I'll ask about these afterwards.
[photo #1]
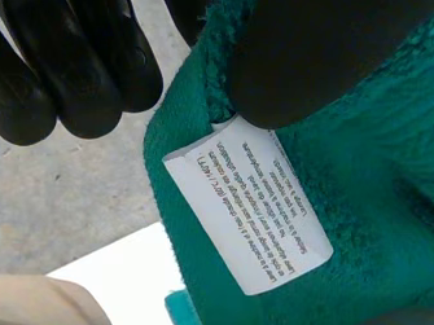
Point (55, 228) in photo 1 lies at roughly fifty-eight centimetres from the camera.
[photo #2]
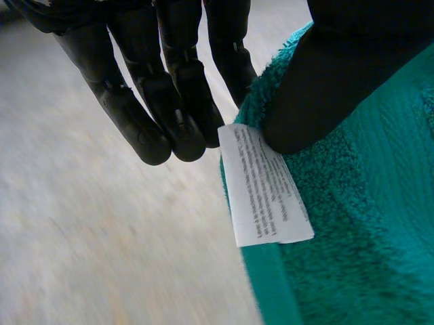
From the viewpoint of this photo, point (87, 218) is fifty-nine centimetres away.
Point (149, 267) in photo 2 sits fifty-two centimetres from the camera.
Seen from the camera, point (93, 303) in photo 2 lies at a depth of forty-nine centimetres.
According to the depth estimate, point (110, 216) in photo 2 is fifty-nine centimetres from the camera.
